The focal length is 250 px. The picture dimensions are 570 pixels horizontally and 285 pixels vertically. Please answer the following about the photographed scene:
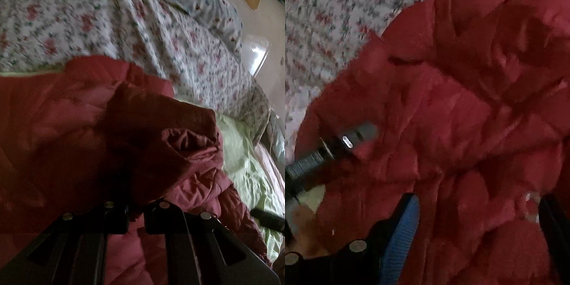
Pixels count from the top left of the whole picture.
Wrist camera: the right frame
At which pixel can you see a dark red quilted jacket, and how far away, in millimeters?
[495,116], 228 millimeters

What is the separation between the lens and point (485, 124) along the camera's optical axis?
0.227 m

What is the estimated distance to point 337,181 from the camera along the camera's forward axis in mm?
373

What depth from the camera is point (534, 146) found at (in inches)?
7.40

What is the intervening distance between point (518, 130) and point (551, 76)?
2.40 inches

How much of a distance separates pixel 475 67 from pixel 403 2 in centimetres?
28.1

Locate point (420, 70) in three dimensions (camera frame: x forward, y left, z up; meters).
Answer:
(0.318, 0.011, 0.095)

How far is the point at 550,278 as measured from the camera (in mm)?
128

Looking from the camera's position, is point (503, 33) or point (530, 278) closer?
point (530, 278)

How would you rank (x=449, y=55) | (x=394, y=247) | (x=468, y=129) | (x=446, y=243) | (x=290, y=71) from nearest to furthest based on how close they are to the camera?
(x=394, y=247) → (x=446, y=243) → (x=468, y=129) → (x=449, y=55) → (x=290, y=71)

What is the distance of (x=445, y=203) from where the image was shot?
0.764ft

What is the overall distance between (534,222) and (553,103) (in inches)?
3.88

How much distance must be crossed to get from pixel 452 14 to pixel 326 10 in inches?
12.60

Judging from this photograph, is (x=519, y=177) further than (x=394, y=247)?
Yes

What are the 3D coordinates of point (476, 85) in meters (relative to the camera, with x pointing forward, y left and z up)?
(0.257, -0.052, 0.062)

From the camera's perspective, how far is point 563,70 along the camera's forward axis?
18.5cm

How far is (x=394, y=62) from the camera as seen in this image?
0.423 m

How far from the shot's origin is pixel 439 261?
0.198 metres
